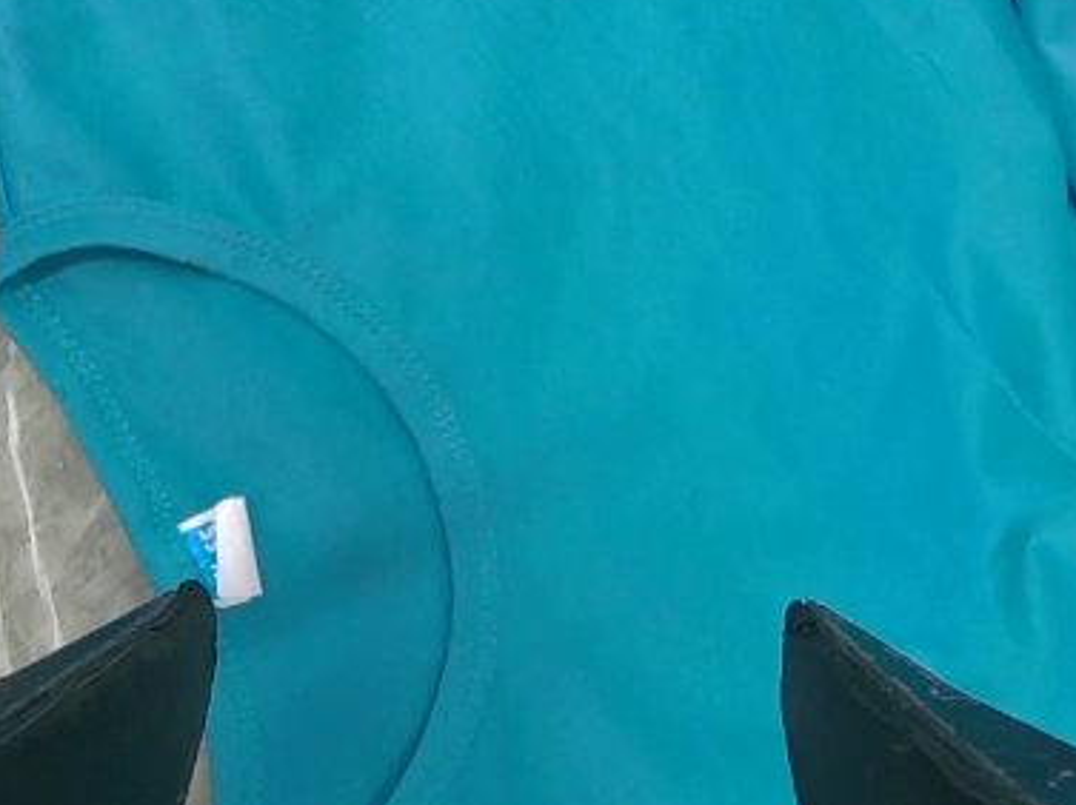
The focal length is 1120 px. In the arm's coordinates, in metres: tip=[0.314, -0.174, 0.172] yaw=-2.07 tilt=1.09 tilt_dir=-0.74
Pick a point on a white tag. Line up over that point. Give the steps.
White tag: at (221, 546)
Where the gripper would land: (270, 642)
Offset right in the image ≈ -0.014 m
Offset up in the image ≈ 0.024 m
Image right, in the arm's axes = (cos(yaw), sin(yaw)) = (cos(-2.07), sin(-2.07)) = (-0.479, -0.878)
Image up, in the arm's axes = (-sin(yaw), cos(yaw)) = (0.878, -0.479)
Move = offset right × image right + offset up × image up = -0.014 × (-0.479, -0.878) + 0.024 × (0.878, -0.479) = (0.028, 0.001) m
Goal = tip + move = (0.314, -0.174) + (0.028, 0.001) = (0.342, -0.173) m
Length of the move = √(0.028² + 0.001²) = 0.028 m
Lined up to begin with (within 0.02 m)? 0.028 ≥ 0.02, so no
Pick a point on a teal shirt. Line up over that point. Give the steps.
Teal shirt: at (652, 224)
Where the gripper would land: (270, 642)
Offset right in the image ≈ 0.109 m
Offset up in the image ≈ 0.131 m
Image right, in the arm's axes = (cos(yaw), sin(yaw)) = (cos(-2.07), sin(-2.07)) = (-0.479, -0.878)
Image up, in the arm's axes = (-sin(yaw), cos(yaw)) = (0.878, -0.479)
Move = offset right × image right + offset up × image up = 0.109 × (-0.479, -0.878) + 0.131 × (0.878, -0.479) = (0.063, -0.158) m
Goal = tip + move = (0.314, -0.174) + (0.063, -0.158) = (0.377, -0.332) m
Length of the move = √(0.063² + (-0.158)²) = 0.170 m
Lined up to begin with (within 0.02 m)? 0.170 ≥ 0.02, so no
